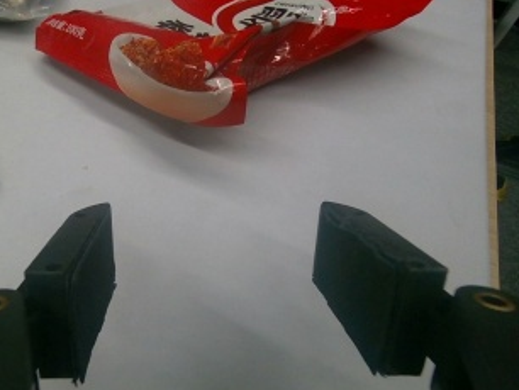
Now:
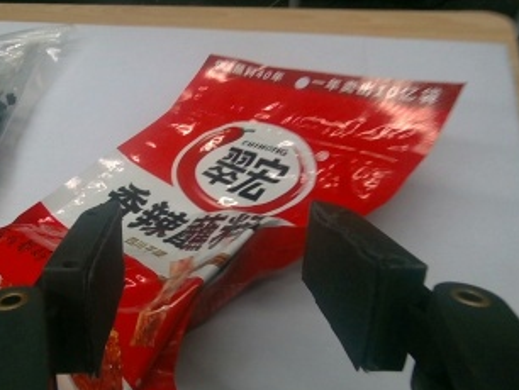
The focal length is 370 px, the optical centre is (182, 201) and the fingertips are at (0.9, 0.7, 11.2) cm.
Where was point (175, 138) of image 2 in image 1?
out of view
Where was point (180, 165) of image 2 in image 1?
[220, 15]
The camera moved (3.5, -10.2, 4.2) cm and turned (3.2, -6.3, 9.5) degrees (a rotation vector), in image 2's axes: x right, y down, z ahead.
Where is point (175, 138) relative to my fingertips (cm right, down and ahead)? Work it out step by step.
Match in image 1: out of view, so can't triangulate
Estimated depth ≈ 22.8 cm
Right of the camera = (x - centre x) * depth / focal length = (175 - 182) * 22.8 / 370 = -0.4 cm
Down from the camera = (y - centre y) * depth / focal length = (138 - 201) * 22.8 / 370 = -3.9 cm
Offset = (right, down, depth) - fingertips = (-0.4, -3.9, 22.8) - (0.9, 0.7, 11.2) = (-1.3, -4.6, 11.6) cm
If I closed now, would that point be between the fingertips? no
